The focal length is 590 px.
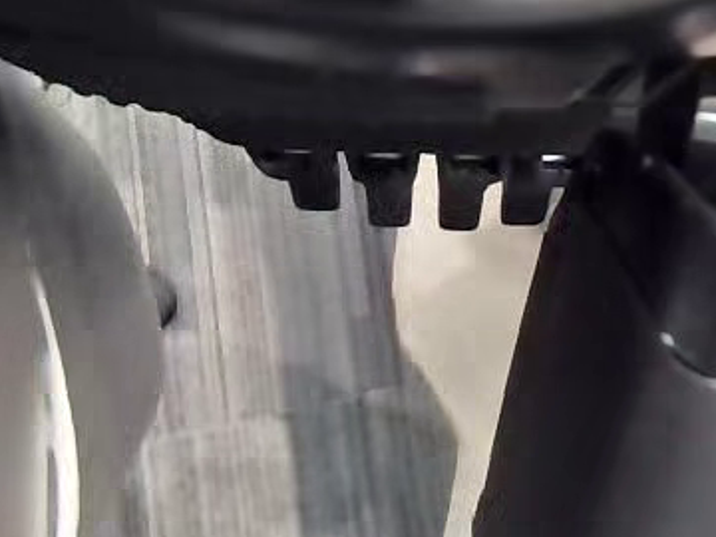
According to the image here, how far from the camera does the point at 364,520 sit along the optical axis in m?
0.57

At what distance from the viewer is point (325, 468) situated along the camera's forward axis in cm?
56.4

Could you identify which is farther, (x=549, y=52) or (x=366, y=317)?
(x=366, y=317)

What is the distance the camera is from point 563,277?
0.223 feet

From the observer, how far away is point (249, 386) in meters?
0.56

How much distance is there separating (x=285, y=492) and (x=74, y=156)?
0.49 metres

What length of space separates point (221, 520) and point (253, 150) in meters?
0.52

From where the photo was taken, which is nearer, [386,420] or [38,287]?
[38,287]

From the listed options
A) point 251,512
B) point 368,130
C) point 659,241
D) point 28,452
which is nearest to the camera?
point 659,241

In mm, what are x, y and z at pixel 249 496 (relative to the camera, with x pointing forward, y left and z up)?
(550, 95, -204)

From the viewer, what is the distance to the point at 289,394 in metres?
0.56

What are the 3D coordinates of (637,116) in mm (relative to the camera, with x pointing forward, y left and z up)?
(59, -29, 16)

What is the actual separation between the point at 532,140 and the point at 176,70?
0.134 feet

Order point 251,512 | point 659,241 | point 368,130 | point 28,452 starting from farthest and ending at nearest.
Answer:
point 251,512 → point 28,452 → point 368,130 → point 659,241

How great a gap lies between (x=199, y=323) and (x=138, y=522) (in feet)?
0.57

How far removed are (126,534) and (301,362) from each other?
0.648 ft

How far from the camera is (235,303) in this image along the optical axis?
21.95 inches

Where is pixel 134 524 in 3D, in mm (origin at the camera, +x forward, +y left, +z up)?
(532, 186, -216)

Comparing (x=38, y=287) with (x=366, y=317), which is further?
(x=366, y=317)

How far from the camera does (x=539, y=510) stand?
6.5 cm

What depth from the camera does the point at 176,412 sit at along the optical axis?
0.54 metres

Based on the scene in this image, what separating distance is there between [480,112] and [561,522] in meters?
0.04

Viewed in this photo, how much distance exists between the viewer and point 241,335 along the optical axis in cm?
55.7
